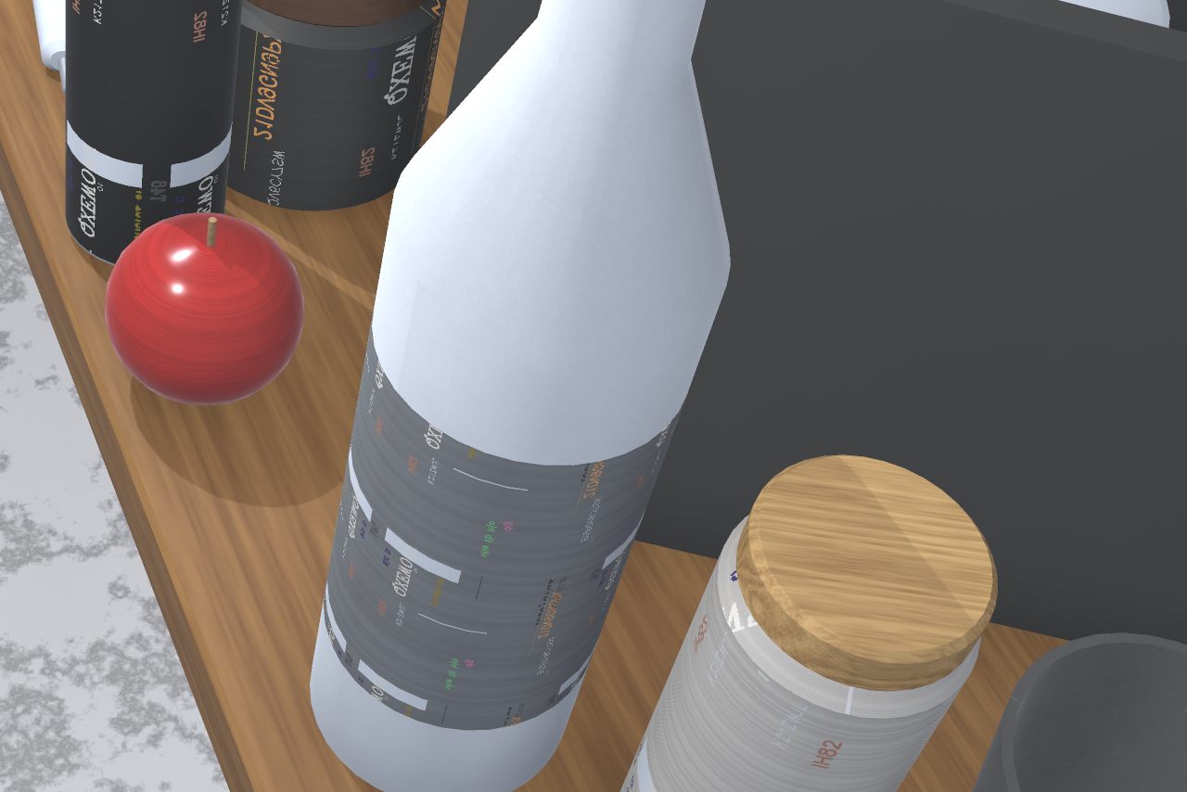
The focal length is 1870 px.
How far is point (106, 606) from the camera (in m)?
1.611
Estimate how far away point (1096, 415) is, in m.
0.535
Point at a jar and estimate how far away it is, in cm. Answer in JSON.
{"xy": [823, 637], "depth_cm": 40.7}
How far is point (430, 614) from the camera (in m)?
0.459
